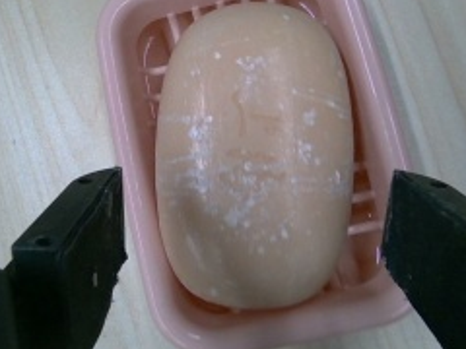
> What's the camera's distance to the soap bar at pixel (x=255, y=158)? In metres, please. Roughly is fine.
0.12
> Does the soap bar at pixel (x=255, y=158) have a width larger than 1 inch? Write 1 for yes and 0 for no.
1
